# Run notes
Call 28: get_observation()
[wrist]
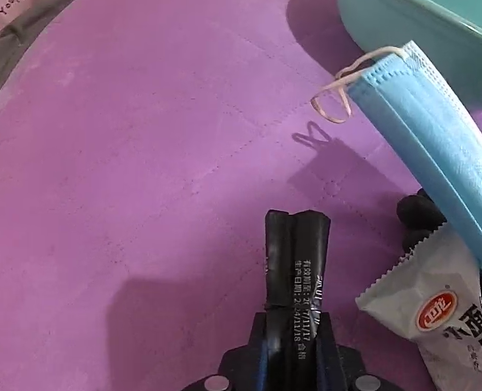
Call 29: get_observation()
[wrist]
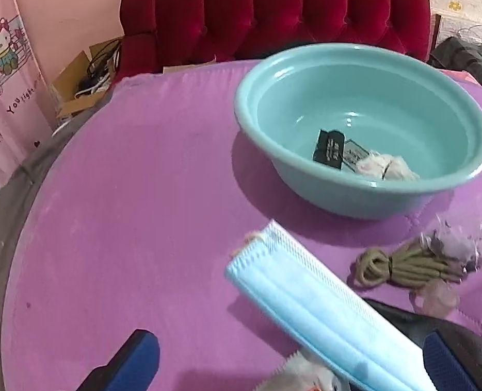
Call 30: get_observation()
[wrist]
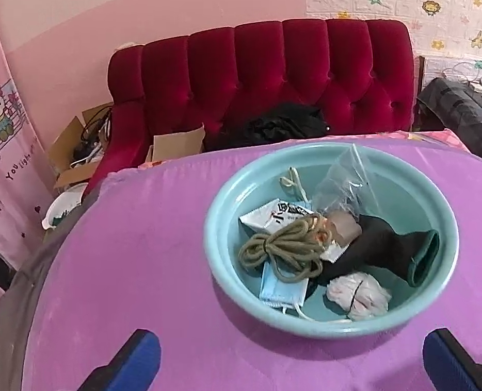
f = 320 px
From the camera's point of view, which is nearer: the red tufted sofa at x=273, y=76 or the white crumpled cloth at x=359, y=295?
the white crumpled cloth
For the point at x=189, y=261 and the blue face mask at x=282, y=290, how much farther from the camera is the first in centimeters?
10.9 centimetres
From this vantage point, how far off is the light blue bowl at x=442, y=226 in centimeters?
28.9 centimetres
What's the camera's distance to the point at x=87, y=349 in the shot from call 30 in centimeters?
33.8 centimetres
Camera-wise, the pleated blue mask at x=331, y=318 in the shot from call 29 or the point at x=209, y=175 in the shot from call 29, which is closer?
the pleated blue mask at x=331, y=318 in the shot from call 29
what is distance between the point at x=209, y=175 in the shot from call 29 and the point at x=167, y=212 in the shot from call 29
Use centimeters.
6.7 centimetres
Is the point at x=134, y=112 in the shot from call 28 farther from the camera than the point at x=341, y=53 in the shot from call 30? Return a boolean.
false
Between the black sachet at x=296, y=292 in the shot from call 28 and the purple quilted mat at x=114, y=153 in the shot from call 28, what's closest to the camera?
the black sachet
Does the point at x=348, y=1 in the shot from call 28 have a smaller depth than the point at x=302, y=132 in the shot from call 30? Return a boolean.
true
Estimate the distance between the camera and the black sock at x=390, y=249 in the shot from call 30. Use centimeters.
27.7 centimetres
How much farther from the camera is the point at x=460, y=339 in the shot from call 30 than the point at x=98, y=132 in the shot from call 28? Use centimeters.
5.1 centimetres
